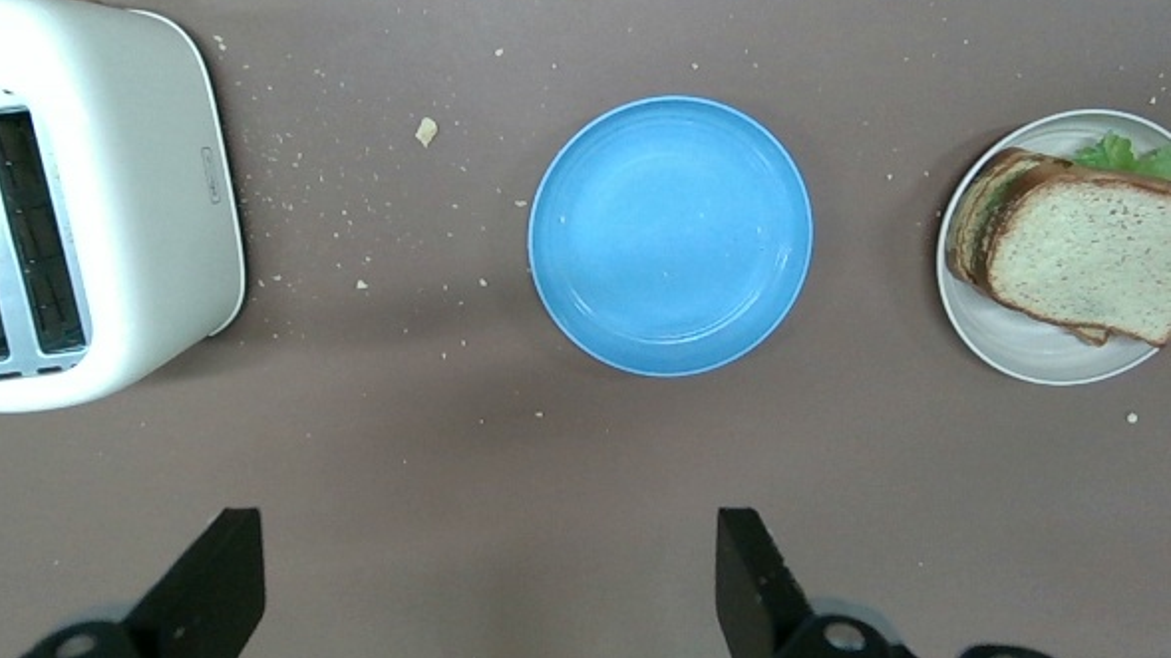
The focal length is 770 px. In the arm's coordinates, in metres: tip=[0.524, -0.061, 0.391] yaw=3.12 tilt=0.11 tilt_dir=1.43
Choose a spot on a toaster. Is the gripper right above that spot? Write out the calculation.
Toaster: at (72, 249)
Where the gripper would land: (532, 217)
Error right in the image: about -0.234 m
Error up in the image: about 0.013 m (measured parallel to the ground, though from here the point appears below the landing spot)
Image right, in the arm's axes = (cos(yaw), sin(yaw)) = (cos(3.12), sin(3.12)) = (-1.000, 0.022)
Image up, in the arm's axes = (-sin(yaw), cos(yaw)) = (-0.022, -1.000)
Move = error right * image right + error up * image up = -0.234 * (-1.000, 0.022) + 0.013 * (-0.022, -1.000) = (0.234, -0.018) m
Target = tip + move = (0.524, -0.061) + (0.234, -0.018) = (0.758, -0.079) m
Length of the move = sqrt(0.234^2 + (-0.018)^2) = 0.235 m
Lined up (within 0.02 m)? 0.235 >= 0.02, so no
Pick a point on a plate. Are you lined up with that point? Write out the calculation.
Plate: at (669, 245)
Where the gripper would land: (532, 217)
Error right in the image: about 0.098 m
Error up in the image: about -0.026 m
Image right, in the arm's axes = (cos(yaw), sin(yaw)) = (cos(3.12), sin(3.12)) = (-1.000, 0.022)
Image up, in the arm's axes = (-sin(yaw), cos(yaw)) = (-0.022, -1.000)
Move = error right * image right + error up * image up = 0.098 * (-1.000, 0.022) + (-0.026) * (-0.022, -1.000) = (-0.097, 0.028) m
Target = tip + move = (0.524, -0.061) + (-0.097, 0.028) = (0.427, -0.033) m
Length of the move = sqrt((-0.097)^2 + 0.028^2) = 0.101 m
Lined up (within 0.02 m)? 0.101 >= 0.02, so no
